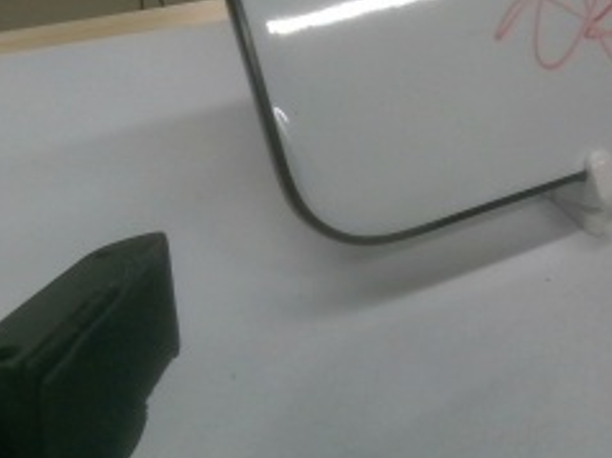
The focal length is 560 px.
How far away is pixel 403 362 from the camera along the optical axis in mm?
195

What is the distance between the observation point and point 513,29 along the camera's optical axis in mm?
209

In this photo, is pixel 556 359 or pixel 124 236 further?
pixel 124 236

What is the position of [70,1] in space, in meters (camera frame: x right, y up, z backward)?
(-0.491, 0.480, -1.219)

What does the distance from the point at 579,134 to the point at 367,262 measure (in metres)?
0.10

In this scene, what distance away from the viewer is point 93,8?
4.053 ft

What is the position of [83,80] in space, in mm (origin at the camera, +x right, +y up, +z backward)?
(-131, 88, -344)

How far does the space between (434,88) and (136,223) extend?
0.467 feet

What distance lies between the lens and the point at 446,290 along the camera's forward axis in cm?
21.7

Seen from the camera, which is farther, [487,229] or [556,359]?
[487,229]

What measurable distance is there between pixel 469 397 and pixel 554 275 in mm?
70

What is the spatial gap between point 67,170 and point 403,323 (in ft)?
0.60

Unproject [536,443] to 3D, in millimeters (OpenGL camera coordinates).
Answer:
(74, -69, -171)

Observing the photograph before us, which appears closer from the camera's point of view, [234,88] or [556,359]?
[556,359]

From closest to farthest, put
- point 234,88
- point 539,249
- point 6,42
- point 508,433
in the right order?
point 508,433 < point 539,249 < point 234,88 < point 6,42

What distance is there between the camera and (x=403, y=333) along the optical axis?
8.01 inches

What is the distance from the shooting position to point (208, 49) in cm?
36.8

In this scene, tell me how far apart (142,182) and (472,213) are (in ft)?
0.52

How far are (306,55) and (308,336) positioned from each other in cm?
10.0

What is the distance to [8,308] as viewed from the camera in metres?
0.22

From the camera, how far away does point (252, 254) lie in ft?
0.78

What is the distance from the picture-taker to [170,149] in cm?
29.4

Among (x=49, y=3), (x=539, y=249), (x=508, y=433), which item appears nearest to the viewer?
(x=508, y=433)
